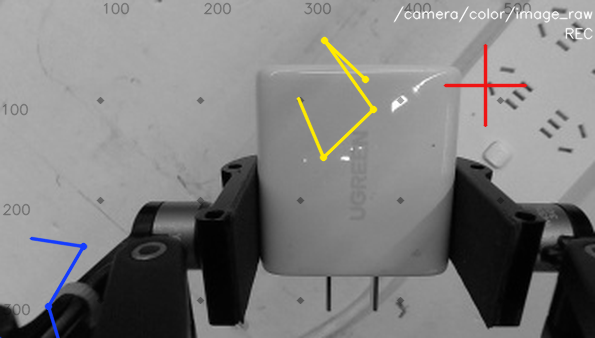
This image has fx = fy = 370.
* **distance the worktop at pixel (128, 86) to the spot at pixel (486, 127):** 237 mm
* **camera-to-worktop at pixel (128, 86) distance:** 269 mm
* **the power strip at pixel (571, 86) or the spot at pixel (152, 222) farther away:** the power strip at pixel (571, 86)
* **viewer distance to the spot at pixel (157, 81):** 265 mm
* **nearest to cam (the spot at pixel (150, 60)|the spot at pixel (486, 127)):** the spot at pixel (486, 127)
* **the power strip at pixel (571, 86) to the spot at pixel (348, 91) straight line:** 180 mm
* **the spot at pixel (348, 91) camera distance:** 89 mm
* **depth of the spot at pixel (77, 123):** 275 mm
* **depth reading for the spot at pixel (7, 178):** 284 mm
